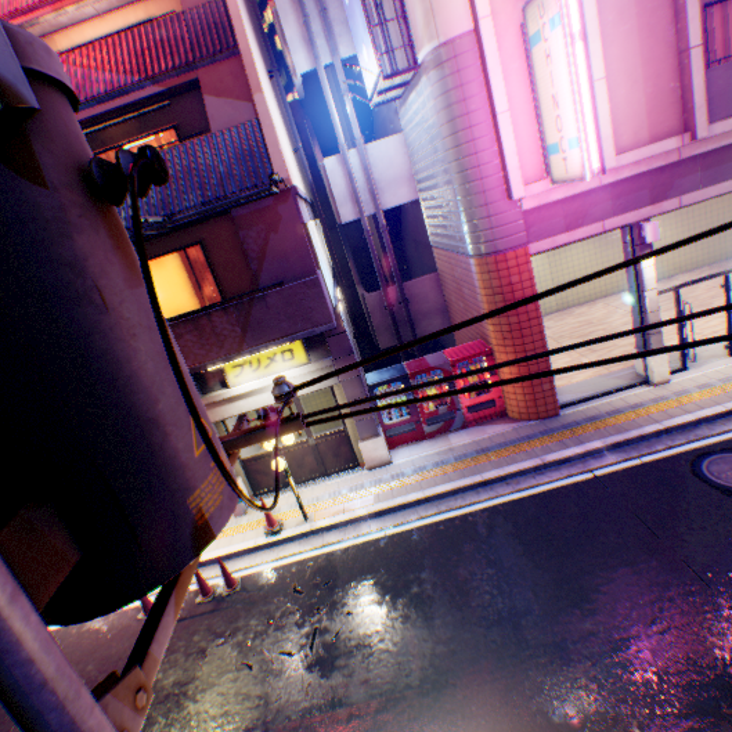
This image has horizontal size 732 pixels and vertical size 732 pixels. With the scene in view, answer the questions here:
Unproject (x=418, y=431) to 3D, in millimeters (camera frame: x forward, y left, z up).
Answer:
(12385, -1409, -1768)

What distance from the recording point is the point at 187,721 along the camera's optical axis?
7.19 meters

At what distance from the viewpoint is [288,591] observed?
9121mm

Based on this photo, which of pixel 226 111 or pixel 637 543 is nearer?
pixel 637 543

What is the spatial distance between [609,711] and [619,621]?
1312 millimetres

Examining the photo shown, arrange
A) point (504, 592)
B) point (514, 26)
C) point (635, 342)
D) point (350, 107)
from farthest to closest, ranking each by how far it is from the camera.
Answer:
1. point (350, 107)
2. point (635, 342)
3. point (514, 26)
4. point (504, 592)

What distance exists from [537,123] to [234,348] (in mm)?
8125

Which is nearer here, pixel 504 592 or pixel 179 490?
pixel 179 490

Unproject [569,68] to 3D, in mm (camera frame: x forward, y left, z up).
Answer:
(7733, -3521, 5194)

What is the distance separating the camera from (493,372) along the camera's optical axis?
1197cm

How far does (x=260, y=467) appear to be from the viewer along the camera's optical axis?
11929mm

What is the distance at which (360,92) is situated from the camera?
1681cm

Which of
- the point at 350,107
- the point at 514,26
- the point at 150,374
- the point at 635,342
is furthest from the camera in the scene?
the point at 350,107

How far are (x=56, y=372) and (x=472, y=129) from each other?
1031cm

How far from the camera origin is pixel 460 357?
38.7ft

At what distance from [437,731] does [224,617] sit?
470 centimetres

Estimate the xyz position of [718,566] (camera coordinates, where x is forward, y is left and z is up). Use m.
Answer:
(7.25, -5.37, -3.05)

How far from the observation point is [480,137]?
31.3ft

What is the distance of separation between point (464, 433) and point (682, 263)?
43.9ft

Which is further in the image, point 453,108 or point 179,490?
point 453,108

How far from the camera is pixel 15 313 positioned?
1071 millimetres

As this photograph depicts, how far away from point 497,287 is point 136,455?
10464mm

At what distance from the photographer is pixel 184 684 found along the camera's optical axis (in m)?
7.81
